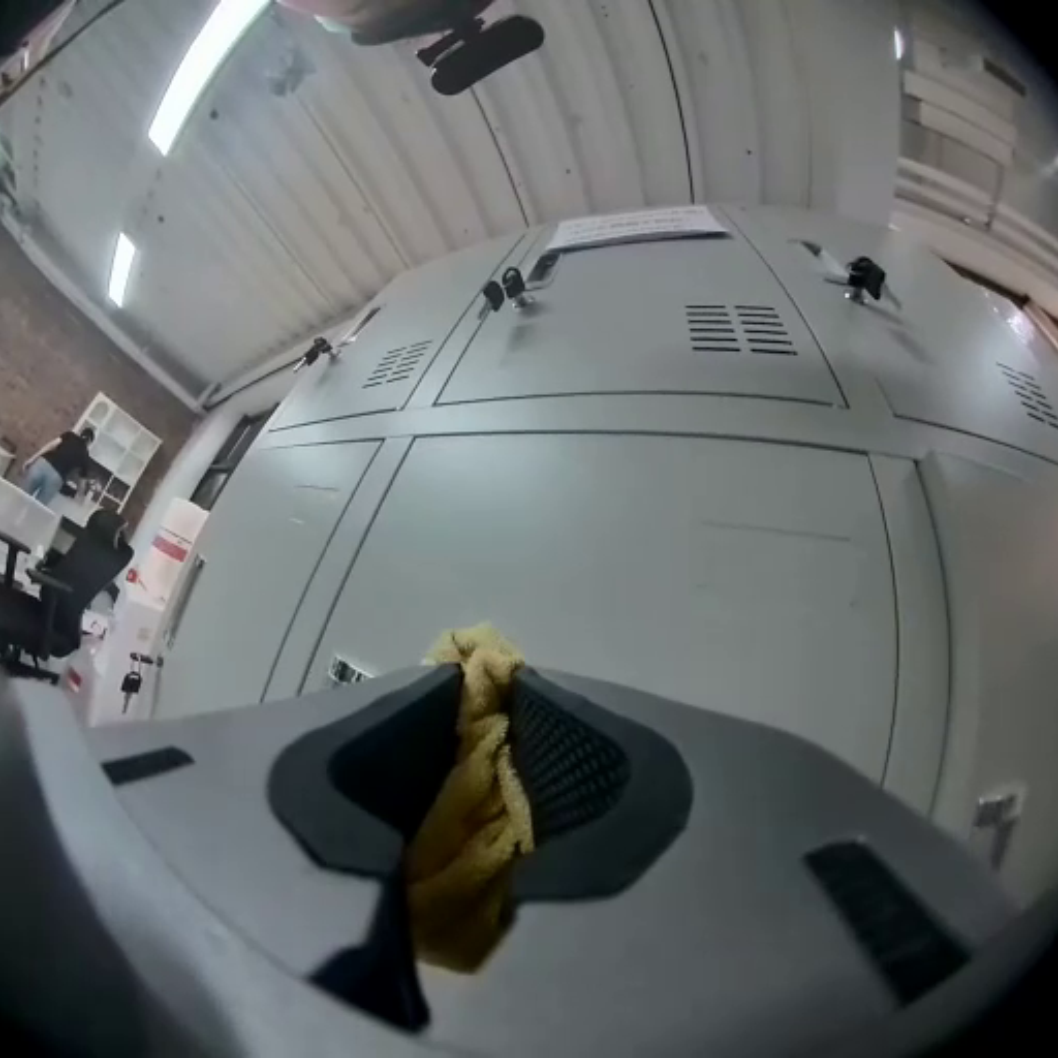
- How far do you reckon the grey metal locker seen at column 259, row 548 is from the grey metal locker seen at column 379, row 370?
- Around 21.0 cm
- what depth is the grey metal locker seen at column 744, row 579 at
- Around 9.7 cm
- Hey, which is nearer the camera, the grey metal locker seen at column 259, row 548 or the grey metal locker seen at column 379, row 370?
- The grey metal locker seen at column 259, row 548
